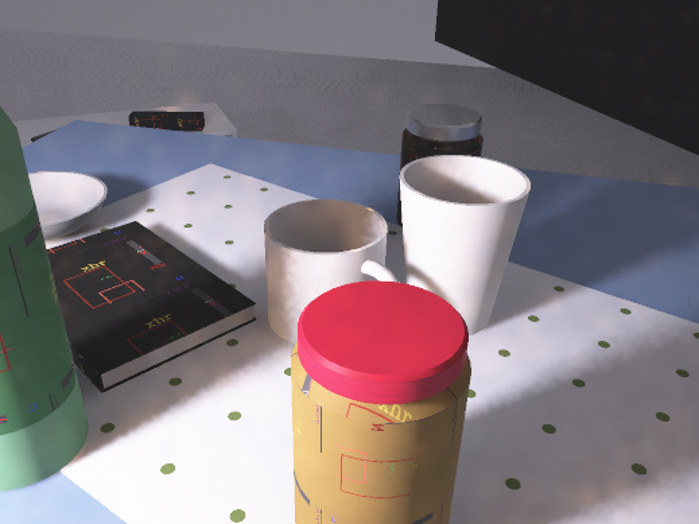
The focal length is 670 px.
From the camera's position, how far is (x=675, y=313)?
20.89 inches

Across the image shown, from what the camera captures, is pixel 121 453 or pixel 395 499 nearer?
pixel 395 499

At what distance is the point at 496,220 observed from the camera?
0.43 metres

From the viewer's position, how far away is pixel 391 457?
0.892 feet

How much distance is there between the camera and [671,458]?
394 mm

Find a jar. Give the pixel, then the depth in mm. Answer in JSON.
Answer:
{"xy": [377, 426], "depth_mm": 263}

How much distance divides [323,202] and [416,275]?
0.09 meters

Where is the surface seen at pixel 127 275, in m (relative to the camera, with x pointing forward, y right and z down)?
(0.529, -0.176, 0.011)

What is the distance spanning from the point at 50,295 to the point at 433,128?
0.35 meters

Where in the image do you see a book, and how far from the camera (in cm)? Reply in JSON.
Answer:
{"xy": [138, 303], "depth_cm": 49.4}

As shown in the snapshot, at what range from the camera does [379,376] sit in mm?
257

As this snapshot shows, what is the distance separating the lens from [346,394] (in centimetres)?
26.3

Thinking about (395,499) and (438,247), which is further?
(438,247)

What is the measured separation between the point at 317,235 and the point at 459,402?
269mm

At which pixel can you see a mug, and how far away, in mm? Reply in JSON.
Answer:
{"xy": [317, 270], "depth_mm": 444}

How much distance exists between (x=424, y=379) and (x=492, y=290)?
23.3 cm

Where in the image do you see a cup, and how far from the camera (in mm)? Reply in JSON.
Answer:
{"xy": [461, 233], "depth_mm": 439}

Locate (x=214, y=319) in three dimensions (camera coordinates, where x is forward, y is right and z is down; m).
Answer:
(0.479, -0.097, 0.042)

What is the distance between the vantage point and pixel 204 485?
368 millimetres

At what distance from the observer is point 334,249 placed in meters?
0.53
